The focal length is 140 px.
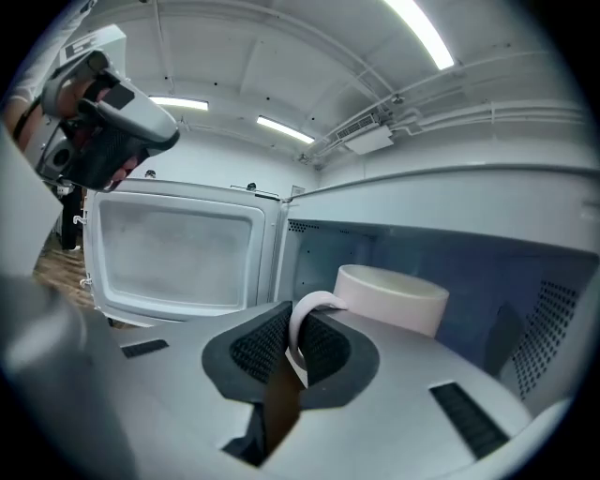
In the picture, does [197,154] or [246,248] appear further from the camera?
[197,154]

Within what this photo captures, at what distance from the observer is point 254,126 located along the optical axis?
2.96 metres

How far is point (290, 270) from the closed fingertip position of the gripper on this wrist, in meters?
0.12

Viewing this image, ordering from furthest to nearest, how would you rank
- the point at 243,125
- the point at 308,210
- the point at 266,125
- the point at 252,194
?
1. the point at 243,125
2. the point at 266,125
3. the point at 252,194
4. the point at 308,210

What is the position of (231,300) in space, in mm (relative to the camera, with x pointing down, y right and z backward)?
(106, -111, -210)

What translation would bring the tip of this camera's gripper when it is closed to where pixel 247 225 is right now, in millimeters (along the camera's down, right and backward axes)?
(-69, -67, -91)

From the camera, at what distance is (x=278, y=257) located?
22.2 centimetres

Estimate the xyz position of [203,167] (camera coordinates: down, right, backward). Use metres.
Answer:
(-1.816, -2.470, -3.110)

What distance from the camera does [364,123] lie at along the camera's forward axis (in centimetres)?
191.8

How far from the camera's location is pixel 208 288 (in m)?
0.20

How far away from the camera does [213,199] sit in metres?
0.17

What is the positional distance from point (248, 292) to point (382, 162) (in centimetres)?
337.1

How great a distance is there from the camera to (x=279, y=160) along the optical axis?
3.88m

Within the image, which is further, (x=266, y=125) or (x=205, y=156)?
(x=205, y=156)

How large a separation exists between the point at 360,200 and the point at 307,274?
7.61 inches

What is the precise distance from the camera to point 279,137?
334.9 centimetres

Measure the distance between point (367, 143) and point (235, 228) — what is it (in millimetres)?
3181

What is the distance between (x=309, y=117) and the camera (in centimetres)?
251.3

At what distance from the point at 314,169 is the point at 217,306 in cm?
482.1

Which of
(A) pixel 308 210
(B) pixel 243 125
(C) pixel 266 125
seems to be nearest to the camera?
(A) pixel 308 210

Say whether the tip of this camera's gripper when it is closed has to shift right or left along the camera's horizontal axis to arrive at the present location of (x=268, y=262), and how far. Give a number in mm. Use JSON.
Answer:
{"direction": "left", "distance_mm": 39}

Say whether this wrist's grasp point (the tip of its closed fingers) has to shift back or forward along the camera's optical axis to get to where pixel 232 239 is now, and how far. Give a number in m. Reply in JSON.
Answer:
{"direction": "forward", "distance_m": 0.091}

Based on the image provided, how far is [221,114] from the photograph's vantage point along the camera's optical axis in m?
2.47

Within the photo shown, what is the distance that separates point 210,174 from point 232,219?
4066mm

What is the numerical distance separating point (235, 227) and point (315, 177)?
15.410 ft

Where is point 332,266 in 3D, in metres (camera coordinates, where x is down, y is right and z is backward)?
(0.063, 0.072, -0.289)

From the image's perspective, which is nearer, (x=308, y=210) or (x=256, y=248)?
(x=308, y=210)
